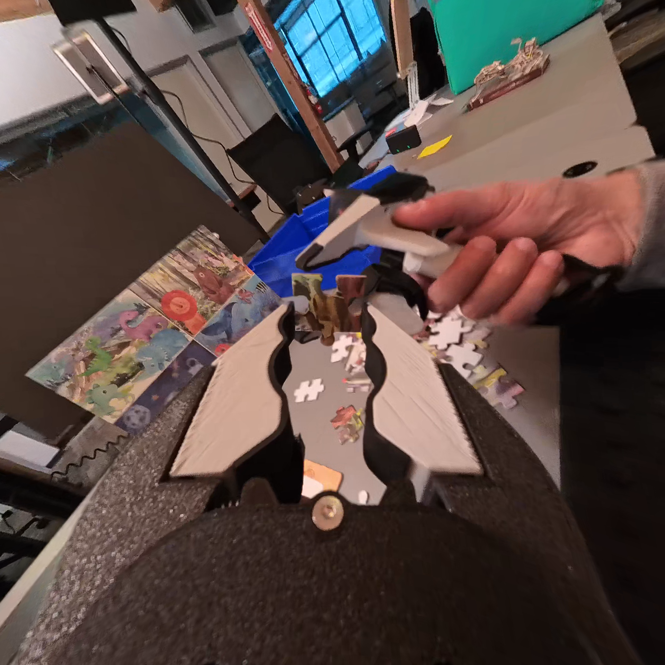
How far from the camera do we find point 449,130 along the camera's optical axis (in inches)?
31.64

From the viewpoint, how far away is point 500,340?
264mm

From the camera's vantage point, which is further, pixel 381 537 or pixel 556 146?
pixel 556 146

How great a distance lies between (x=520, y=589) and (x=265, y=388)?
0.223ft

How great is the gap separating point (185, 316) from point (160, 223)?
170 millimetres

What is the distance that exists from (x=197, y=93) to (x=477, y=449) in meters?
5.626

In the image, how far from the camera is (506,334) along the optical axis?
0.265m

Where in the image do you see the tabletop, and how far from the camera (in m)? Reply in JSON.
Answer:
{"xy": [316, 360], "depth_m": 0.404}

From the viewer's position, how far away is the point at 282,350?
10.1 cm

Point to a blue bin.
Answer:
[309,233]

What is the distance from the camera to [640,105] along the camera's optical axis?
1.683 feet

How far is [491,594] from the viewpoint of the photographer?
0.042 meters

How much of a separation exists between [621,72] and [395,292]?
0.759 m

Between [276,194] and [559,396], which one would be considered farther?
[276,194]

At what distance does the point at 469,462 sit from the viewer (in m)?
0.064

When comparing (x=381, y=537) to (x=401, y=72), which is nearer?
(x=381, y=537)

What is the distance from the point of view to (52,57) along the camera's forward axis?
2895 mm

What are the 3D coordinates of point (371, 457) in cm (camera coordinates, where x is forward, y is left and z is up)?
(7.8, -1.1, -3.5)

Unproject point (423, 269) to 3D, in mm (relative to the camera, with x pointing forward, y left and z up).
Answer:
(191, -63, 43)
